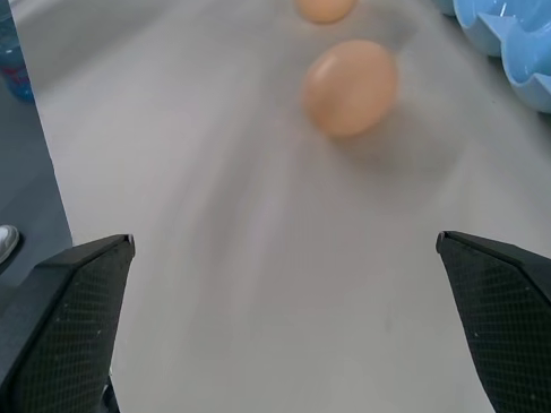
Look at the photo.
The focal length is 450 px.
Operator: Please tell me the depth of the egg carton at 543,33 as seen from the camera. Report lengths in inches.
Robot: The egg carton at 543,33 sits about 8.3 inches away.
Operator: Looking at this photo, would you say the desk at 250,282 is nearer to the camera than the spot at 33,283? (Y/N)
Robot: N
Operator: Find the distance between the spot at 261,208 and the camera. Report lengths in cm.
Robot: Somewhere near 20.4 centimetres.
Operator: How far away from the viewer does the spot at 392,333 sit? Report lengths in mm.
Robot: Roughly 157 millimetres.
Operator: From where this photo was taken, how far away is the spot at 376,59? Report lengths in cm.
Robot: I'd estimate 20.3 centimetres.
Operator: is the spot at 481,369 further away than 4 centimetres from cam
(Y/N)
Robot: Y
